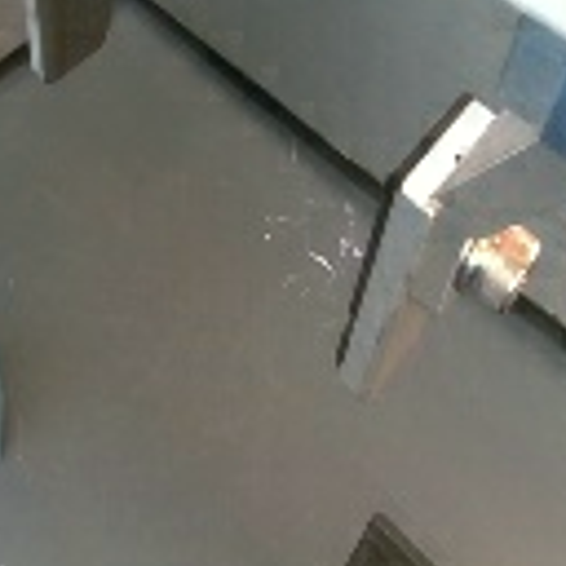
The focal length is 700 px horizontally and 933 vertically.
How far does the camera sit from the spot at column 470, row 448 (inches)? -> 10.9 in
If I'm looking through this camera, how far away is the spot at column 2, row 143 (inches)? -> 12.7 in
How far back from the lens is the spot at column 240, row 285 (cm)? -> 30.1 cm
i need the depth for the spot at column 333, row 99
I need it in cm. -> 34.1 cm
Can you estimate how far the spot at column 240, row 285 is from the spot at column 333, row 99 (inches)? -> 3.5 in
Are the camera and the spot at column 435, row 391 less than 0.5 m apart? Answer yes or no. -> yes
